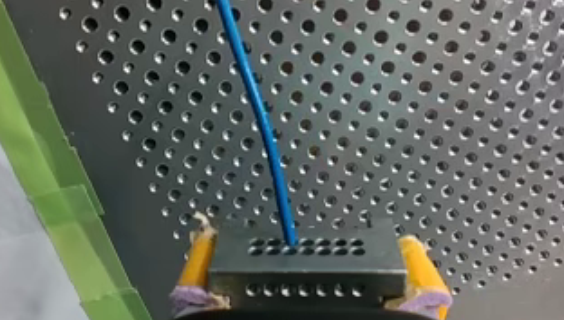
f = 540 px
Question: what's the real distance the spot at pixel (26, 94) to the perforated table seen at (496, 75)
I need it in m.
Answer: 0.279 meters

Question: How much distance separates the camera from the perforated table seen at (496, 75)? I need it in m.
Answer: 0.328 meters

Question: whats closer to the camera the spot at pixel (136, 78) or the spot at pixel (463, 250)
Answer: the spot at pixel (136, 78)

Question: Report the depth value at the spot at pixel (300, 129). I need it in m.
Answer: 0.343 meters

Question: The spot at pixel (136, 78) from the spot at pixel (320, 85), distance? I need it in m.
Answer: 0.109 meters

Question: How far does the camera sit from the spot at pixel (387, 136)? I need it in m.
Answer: 0.344 meters

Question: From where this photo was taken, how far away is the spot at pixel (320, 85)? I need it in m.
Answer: 0.328 meters

